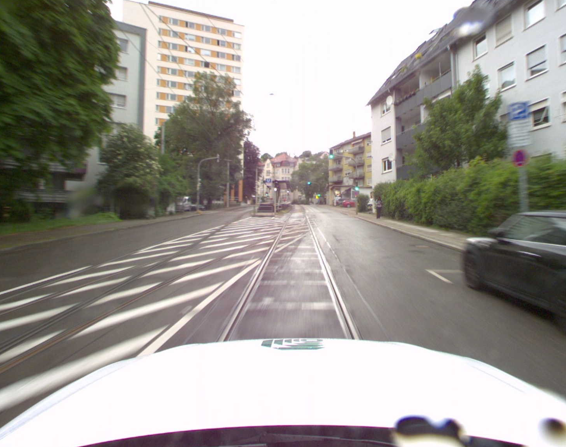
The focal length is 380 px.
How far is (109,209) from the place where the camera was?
1173 inches

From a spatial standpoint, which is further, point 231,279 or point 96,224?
point 96,224

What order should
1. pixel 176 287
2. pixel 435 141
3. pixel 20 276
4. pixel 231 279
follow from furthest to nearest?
pixel 435 141 > pixel 20 276 > pixel 231 279 > pixel 176 287

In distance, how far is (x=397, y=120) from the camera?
107 feet

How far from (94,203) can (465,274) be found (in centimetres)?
3442

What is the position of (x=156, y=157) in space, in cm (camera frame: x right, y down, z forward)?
(-1187, -618, 3524)

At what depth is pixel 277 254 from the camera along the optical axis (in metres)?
10.6

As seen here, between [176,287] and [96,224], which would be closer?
[176,287]

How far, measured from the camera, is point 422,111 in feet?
94.3

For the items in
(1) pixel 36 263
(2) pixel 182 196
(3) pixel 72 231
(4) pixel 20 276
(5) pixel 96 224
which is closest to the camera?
(4) pixel 20 276

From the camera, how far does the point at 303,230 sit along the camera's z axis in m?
18.5

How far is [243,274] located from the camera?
25.3 feet

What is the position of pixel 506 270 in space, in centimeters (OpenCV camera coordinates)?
(329, 68, 559)

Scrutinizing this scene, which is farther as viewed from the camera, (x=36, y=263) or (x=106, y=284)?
(x=36, y=263)

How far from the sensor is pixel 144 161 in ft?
103

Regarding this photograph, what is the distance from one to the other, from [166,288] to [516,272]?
5.42 meters

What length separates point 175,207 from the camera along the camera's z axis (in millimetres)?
36825

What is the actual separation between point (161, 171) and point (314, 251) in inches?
1057

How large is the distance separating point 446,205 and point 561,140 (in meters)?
6.51

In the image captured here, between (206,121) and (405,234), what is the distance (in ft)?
129

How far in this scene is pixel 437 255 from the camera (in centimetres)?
1053

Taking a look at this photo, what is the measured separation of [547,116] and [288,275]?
1884 centimetres

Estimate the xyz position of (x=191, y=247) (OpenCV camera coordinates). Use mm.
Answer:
(-2922, 721, 12211)
